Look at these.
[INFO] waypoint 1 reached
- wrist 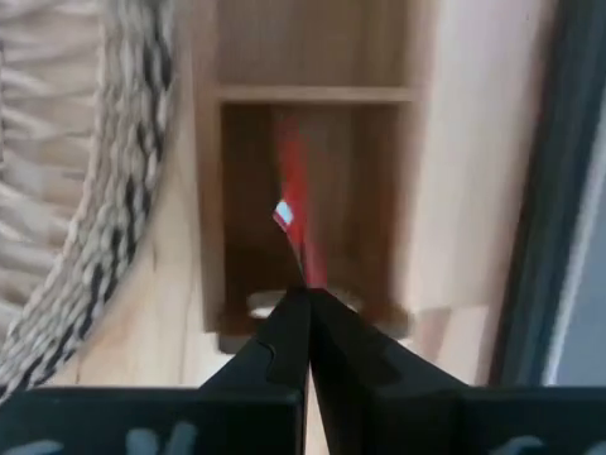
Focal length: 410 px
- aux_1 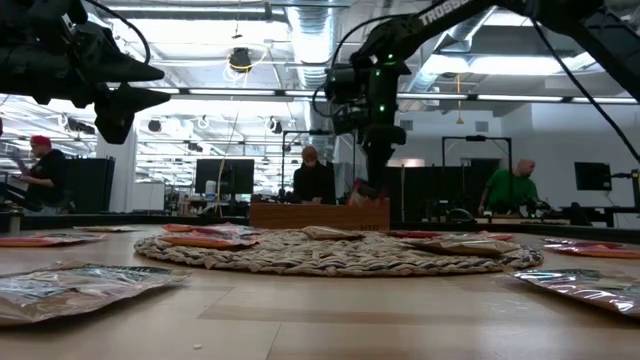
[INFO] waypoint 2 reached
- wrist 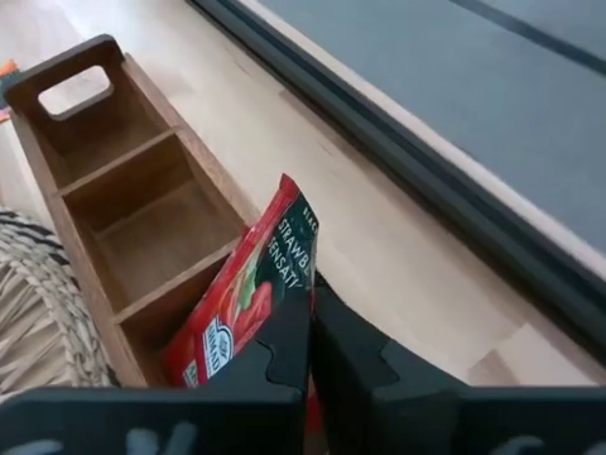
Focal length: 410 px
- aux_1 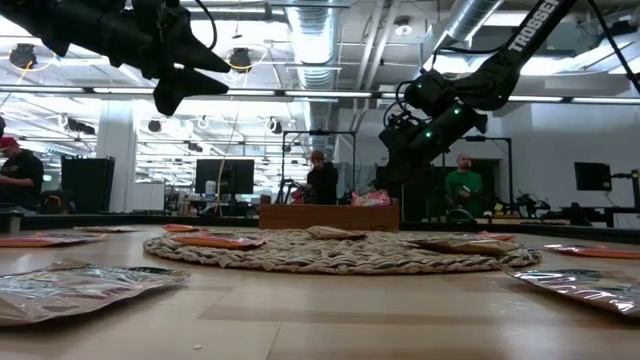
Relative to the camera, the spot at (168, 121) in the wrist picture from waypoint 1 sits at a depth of 16.5 centimetres.
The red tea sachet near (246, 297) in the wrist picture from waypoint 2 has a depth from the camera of 13.2 centimetres.
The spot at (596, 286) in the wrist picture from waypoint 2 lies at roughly 17.8 centimetres from the camera.
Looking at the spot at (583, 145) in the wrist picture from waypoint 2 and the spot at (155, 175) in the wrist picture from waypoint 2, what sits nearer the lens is the spot at (155, 175) in the wrist picture from waypoint 2.
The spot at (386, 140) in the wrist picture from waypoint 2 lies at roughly 23.2 centimetres from the camera.
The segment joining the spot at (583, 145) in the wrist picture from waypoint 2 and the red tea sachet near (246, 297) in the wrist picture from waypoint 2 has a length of 136.8 centimetres.
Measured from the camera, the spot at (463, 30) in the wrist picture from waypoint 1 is 18.9 centimetres away.
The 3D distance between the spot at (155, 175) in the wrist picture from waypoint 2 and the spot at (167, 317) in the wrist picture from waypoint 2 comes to 8.7 centimetres.
